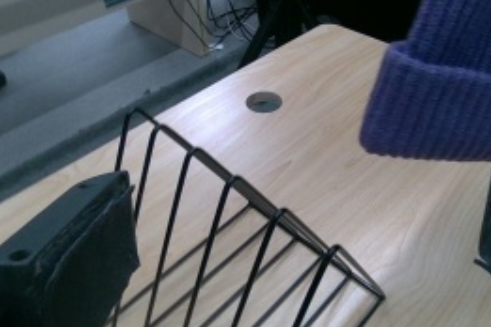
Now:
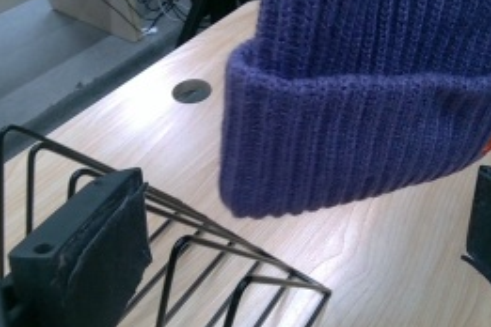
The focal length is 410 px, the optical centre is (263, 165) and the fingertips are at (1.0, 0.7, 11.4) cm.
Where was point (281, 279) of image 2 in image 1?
[339, 278]
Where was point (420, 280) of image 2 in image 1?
[473, 298]
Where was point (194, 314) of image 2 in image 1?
[255, 301]
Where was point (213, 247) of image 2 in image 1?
[280, 239]
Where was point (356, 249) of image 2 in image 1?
[411, 261]
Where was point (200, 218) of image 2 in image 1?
[272, 210]
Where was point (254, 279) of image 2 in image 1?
[315, 274]
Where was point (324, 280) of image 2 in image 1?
[380, 285]
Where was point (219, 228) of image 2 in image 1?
[289, 220]
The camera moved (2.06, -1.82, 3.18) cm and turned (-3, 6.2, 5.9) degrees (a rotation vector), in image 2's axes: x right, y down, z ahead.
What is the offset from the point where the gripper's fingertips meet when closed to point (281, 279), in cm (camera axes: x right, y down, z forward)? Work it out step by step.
Match in image 1: (339, 278)
Lens distortion: small
Without the rotation = (339, 278) rotated by (3, -6.2, -5.9) degrees = (303, 248)
Disparity in y = 248 − 279 = -31 px
Pixels from centre = 248 − 165 = 83 px
Depth = (focal length × move down − pixels from centre × move ahead) ÷ disparity = (410 × (-1.82) − 83 × 3.18) ÷ (-31) = (-746.2 − 263.94) ÷ (-31) = -1010.14 ÷ (-31) = 32.6 cm
Right of the camera = (x − centre x) × depth ÷ focal length = (281 − 263) × 32.6 ÷ 410 = 1.4 cm
Down from the camera = (y − centre y) × depth ÷ focal length = (279 − 165) × 32.6 ÷ 410 = 9.1 cm
From the fingertips = (right, down, depth) − fingertips = (1.4, 9.1, 32.6) − (1.0, 0.7, 11.4) = (0.4, 8.4, 21.2) cm
Is that point where the fingertips would close? no
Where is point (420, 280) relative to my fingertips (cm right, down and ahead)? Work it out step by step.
Match in image 1: (473, 298)
Lens distortion: small
Without the rotation = (473, 298) rotated by (3, -6.2, -5.9) degrees = (428, 250)
Disparity in y = 250 − 280 = -30 px
Pixels from centre = 250 − 165 = 85 px
Depth = (focal length × move down − pixels from centre × move ahead) ÷ disparity = (410 × (-1.82) − 85 × 3.18) ÷ (-30) = (-746.2 − 270.3) ÷ (-30) = -1016.5 ÷ (-30) = 33.9 cm
Right of the camera = (x − centre x) × depth ÷ focal length = (420 − 263) × 33.9 ÷ 410 = 13.0 cm
Down from the camera = (y − centre y) × depth ÷ focal length = (280 − 165) × 33.9 ÷ 410 = 9.5 cm
From the fingertips = (right, down, depth) − fingertips = (13.0, 9.5, 33.9) − (1.0, 0.7, 11.4) = (12.0, 8.8, 22.5) cm
Is that point where the fingertips would close? no
